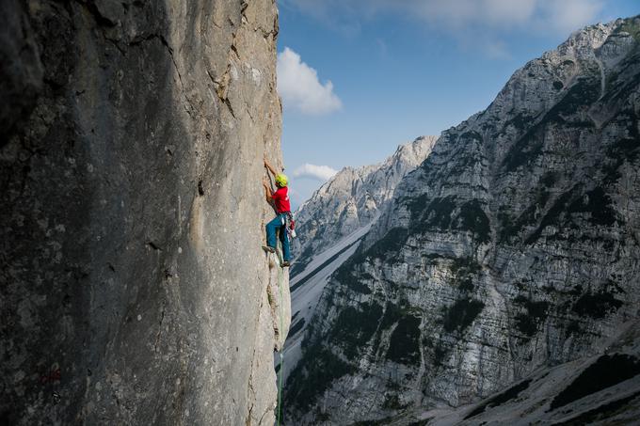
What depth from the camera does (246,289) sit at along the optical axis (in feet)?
51.8

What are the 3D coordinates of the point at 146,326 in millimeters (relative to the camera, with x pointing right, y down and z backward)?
(-4669, 3062, -9883)

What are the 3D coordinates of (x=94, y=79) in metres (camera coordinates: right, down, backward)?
(-4.94, -2.93, -8.05)

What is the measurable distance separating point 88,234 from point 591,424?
66.7m

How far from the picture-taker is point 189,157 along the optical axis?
37.4ft

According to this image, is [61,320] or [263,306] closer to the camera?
[61,320]

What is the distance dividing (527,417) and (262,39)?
82221 millimetres

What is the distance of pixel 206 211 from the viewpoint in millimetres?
12781

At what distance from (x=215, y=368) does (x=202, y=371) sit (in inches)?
32.0

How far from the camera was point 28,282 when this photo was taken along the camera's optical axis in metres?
6.82

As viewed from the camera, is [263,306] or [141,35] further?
[263,306]

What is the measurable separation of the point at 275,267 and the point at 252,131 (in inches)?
320

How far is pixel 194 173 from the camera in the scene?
11742 millimetres

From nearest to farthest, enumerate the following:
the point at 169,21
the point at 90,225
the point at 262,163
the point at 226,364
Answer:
the point at 90,225 → the point at 169,21 → the point at 226,364 → the point at 262,163

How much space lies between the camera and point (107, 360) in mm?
8656

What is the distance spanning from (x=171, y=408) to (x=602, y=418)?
213 feet

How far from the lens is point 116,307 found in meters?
8.77

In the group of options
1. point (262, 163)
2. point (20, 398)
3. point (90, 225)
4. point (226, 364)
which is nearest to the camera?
point (20, 398)

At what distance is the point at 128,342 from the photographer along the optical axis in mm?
9312

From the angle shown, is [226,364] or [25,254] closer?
[25,254]

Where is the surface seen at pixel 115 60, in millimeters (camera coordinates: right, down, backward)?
(-4760, -3546, -8547)

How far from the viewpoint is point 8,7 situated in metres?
4.72

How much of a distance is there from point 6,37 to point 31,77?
1.83ft
